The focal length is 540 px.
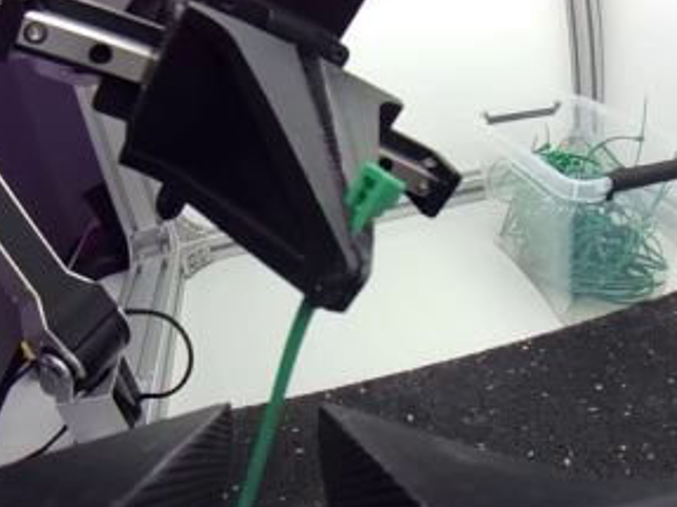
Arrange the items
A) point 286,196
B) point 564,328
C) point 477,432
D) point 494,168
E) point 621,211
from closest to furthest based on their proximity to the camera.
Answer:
point 286,196 → point 477,432 → point 621,211 → point 564,328 → point 494,168

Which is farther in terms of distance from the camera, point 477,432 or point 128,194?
point 128,194

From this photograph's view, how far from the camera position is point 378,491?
6.2 centimetres

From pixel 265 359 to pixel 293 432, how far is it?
0.432 ft

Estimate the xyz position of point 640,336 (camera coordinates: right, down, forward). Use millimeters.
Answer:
(310, 80, 481)

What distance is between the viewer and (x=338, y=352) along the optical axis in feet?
1.85

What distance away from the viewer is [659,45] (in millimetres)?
617

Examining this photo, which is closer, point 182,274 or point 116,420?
point 116,420

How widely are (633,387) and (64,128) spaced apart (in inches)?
108.64

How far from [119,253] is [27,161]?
193.5cm

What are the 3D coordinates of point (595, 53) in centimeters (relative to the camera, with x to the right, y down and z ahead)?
(41.9, -32.2, 75.1)

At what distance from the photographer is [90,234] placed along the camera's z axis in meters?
0.96

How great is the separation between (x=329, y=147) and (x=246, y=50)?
0.03m

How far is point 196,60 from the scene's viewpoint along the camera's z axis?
0.418ft

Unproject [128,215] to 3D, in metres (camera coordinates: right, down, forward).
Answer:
(-0.306, -0.057, 0.744)

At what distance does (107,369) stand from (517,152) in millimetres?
443

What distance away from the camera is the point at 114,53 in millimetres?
132

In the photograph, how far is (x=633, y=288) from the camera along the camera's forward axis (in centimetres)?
52.1

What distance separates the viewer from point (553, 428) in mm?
410

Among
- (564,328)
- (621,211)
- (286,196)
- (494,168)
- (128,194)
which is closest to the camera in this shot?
(286,196)

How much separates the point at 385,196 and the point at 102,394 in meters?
0.40

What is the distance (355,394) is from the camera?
488 millimetres
